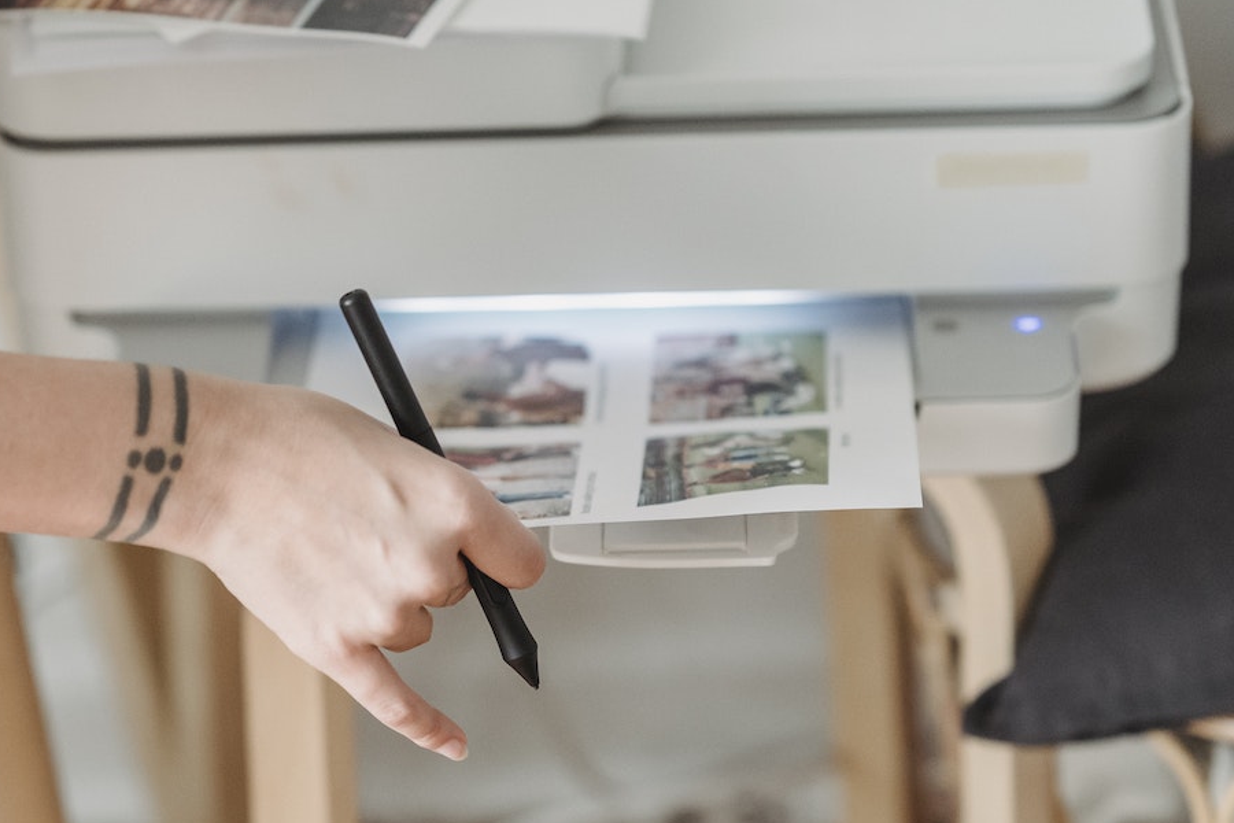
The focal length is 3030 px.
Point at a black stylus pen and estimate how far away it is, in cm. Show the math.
Position in the image: (424, 435)
Endpoints: (350, 295), (534, 686)
Apparent span = √((534 - 350)² + (686 - 295)²) = 432 px
Real span ≈ 14.0 cm
Distance from the camera = focal length × real span / apparent span = 3030 × 14.0 / 432 = 98.2 cm
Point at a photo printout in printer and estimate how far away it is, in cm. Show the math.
Position in the image: (657, 405)
Endpoints: (306, 383), (912, 417)
Apparent span = √((912 - 306)² + (417 - 383)²) = 607 px
Real span ≈ 20.9 cm
Distance from the camera = focal length × real span / apparent span = 3030 × 20.9 / 607 = 104.3 cm
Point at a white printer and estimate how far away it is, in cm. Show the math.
Position in the image: (698, 146)
Endpoints: (14, 225), (1181, 66)
Apparent span = √((1181 - 14)² + (225 - 66)²) = 1178 px
Real span ≈ 42.5 cm
Distance from the camera = focal length × real span / apparent span = 3030 × 42.5 / 1178 = 109.3 cm
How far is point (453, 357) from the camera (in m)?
1.086
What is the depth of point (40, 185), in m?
1.107
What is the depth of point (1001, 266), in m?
1.084
